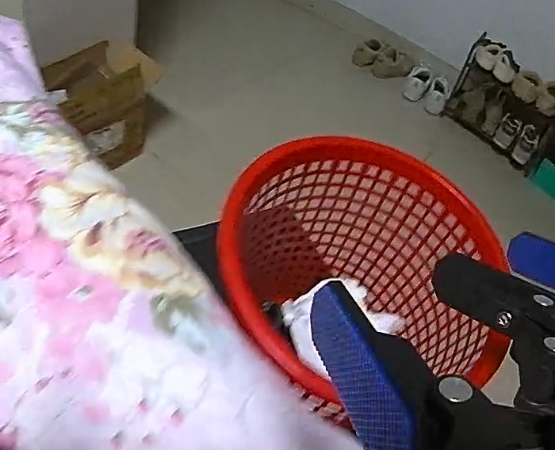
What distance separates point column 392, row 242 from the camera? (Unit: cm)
~40.6 centimeters.

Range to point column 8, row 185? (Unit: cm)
~23.4 centimeters.

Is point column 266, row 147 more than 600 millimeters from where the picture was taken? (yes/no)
Yes.

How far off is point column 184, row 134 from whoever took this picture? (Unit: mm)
~1313 millimeters.

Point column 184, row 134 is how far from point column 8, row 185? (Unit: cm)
~110.9 centimeters.

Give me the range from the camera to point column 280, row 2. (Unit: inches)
~79.1 inches.

